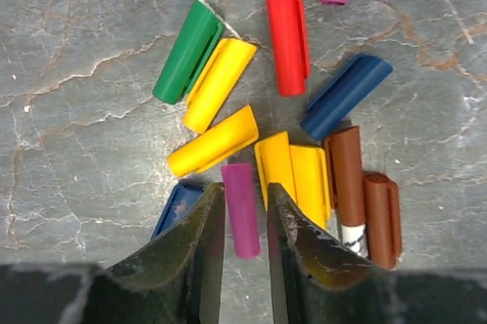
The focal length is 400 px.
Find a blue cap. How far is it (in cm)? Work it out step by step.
Location: (363, 70)
Edge pixels: (304, 130), (378, 57)
Span in pixels = √((378 - 304)² + (130 - 57)²) = 104 px
Physical span ≈ 4.0 cm
Distance = focal length · physical span / span in pixels = 400 · 4.0 / 104 = 15.4 cm
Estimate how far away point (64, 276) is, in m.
0.034
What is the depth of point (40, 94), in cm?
17.2
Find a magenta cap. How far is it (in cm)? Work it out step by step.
Location: (237, 174)
Edge pixels: (235, 164), (247, 258)
Span in pixels = √((247 - 235)² + (258 - 164)²) = 95 px
Physical span ≈ 4.1 cm
Distance = focal length · physical span / span in pixels = 400 · 4.1 / 95 = 17.3 cm
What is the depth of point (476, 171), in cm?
17.1
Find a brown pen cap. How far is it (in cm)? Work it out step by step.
Location: (382, 192)
Edge pixels: (367, 221), (399, 219)
Span in pixels = √((399 - 367)² + (221 - 219)²) = 32 px
Physical span ≈ 1.3 cm
Distance = focal length · physical span / span in pixels = 400 · 1.3 / 32 = 16.2 cm
